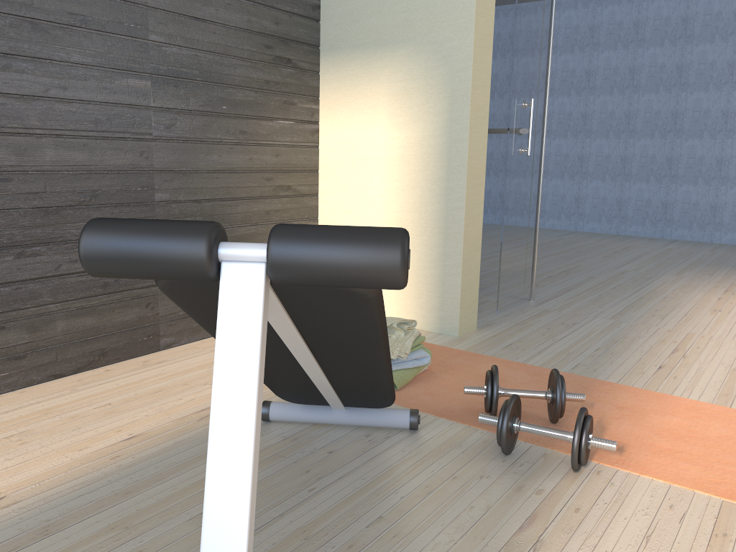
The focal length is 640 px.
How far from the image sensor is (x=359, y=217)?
3.31 metres

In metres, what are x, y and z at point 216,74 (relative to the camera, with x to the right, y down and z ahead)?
(-0.66, -0.88, 2.78)

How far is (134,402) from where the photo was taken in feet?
7.09

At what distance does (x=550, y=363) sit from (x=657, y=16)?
5971mm

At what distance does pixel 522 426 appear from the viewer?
183 centimetres

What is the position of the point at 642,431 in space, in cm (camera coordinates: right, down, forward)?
(87, 49, 202)

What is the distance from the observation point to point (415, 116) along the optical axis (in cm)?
303

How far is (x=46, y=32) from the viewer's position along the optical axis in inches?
85.6

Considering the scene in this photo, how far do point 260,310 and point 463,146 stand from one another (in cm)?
224

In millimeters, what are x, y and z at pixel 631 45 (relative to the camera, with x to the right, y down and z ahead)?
(3003, -2626, 7266)

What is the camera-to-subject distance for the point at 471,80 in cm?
284

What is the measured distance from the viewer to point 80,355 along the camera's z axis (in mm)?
2428

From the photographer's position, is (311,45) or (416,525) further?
(311,45)

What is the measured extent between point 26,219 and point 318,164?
1573 millimetres

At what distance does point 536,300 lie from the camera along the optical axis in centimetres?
391

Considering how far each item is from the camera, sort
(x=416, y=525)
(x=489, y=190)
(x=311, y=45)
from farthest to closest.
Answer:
(x=489, y=190), (x=311, y=45), (x=416, y=525)

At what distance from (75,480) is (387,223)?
195 centimetres

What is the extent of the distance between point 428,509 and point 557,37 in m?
7.41

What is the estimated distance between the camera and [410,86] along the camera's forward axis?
3.02 m

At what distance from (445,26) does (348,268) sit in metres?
2.38

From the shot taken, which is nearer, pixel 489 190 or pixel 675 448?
pixel 675 448

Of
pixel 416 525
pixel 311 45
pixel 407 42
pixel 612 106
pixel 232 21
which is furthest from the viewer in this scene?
pixel 612 106

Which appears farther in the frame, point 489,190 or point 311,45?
point 489,190
